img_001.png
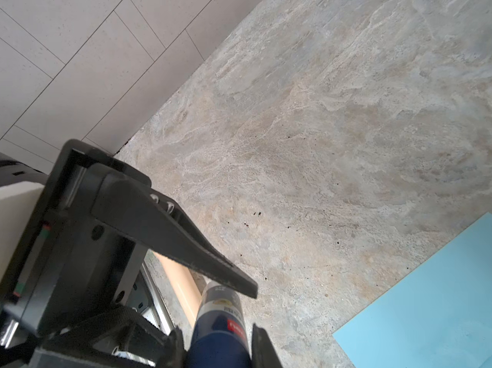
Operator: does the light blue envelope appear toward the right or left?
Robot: Right
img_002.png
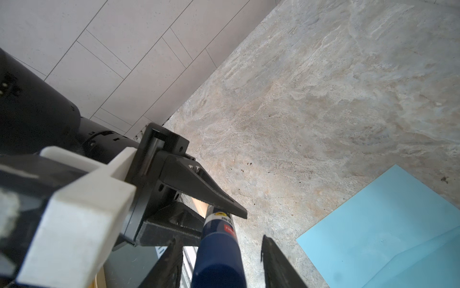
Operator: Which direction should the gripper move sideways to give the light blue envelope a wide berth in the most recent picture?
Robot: Left
